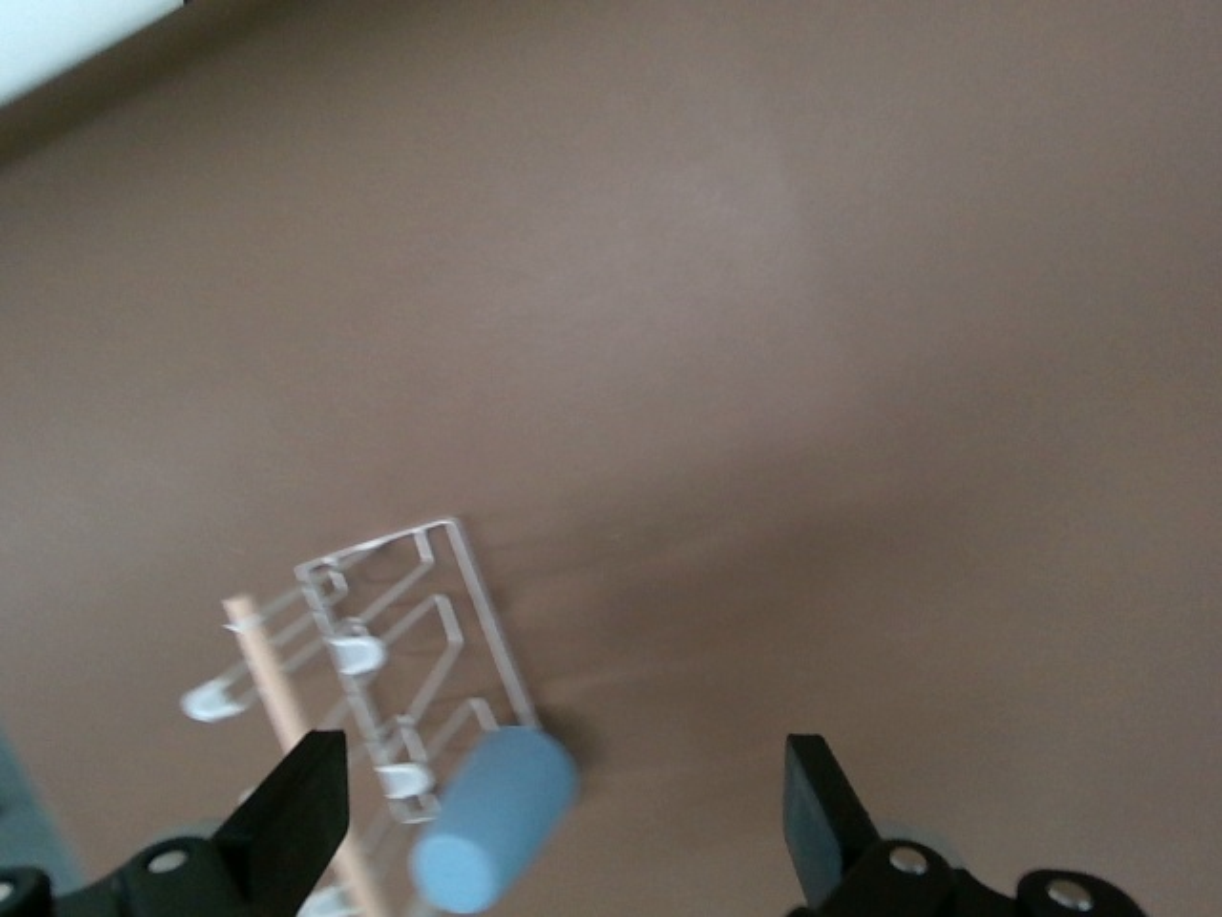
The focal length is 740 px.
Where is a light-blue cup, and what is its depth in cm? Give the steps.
Location: (497, 820)
Edges: (446, 789), (539, 853)
Apparent size = sqrt((539 - 446)^2 + (853 - 789)^2) = 113 px
Physical size: about 7.3 cm
Depth = focal length * physical size / apparent size = 740 * 7.3 / 113 = 47.8 cm
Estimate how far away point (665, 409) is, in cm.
54.3
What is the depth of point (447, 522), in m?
0.57
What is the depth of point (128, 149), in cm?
55.5
